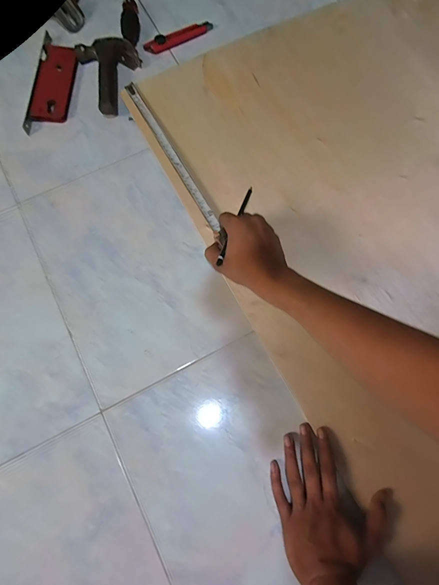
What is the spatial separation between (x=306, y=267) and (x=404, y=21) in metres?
0.610

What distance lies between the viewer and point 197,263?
52.0 centimetres

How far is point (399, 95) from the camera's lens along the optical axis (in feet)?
1.970

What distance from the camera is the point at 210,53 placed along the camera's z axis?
1.928ft

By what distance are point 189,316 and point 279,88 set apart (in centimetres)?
47.1

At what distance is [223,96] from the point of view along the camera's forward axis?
22.88 inches

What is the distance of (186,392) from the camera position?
47.2 cm

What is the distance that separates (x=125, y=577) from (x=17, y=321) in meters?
0.400

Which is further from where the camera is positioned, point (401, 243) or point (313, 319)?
point (401, 243)

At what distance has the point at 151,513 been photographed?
0.431m

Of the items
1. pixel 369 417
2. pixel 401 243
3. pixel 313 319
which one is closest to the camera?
pixel 313 319

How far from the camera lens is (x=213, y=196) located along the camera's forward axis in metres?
0.538

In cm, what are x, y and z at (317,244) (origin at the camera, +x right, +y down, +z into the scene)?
(17.1, -8.3, 53.0)

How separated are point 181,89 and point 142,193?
22.0 cm

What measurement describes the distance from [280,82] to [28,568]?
0.887 meters

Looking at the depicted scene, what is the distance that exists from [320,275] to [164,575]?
0.496 meters

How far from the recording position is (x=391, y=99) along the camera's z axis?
593 millimetres

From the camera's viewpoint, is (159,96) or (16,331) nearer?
(16,331)

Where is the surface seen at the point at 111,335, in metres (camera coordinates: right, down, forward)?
(-0.174, 0.069, 0.490)

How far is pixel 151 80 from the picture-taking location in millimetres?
578

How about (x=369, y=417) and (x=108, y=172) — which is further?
(x=108, y=172)

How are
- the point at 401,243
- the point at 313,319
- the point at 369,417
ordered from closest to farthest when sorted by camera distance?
the point at 313,319 < the point at 369,417 < the point at 401,243

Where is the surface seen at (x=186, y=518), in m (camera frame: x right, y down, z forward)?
(-0.047, 0.323, 0.433)
